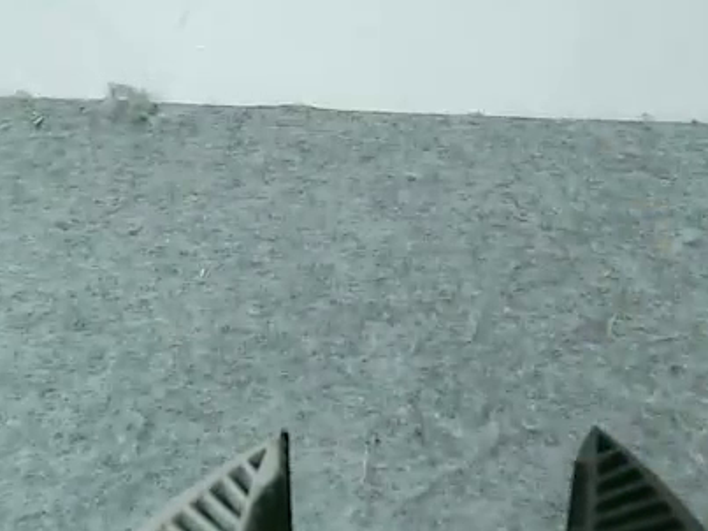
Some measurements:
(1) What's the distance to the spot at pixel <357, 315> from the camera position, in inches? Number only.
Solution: 11.9
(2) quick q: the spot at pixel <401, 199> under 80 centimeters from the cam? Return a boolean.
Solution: true
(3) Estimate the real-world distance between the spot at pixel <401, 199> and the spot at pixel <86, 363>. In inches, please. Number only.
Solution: 5.9
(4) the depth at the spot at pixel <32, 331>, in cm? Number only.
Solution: 30.1
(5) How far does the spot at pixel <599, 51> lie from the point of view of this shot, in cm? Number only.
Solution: 42.4
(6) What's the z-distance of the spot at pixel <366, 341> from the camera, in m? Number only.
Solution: 0.292
